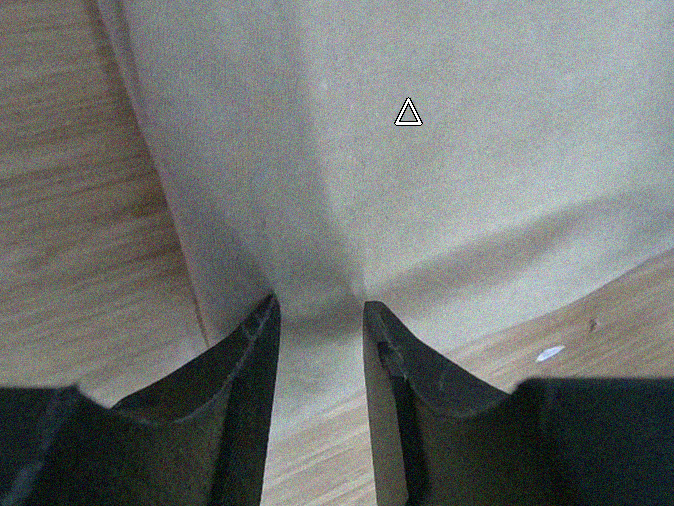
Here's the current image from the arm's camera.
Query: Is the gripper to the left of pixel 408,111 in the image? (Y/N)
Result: Y
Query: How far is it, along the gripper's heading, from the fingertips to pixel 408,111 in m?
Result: 0.04 meters
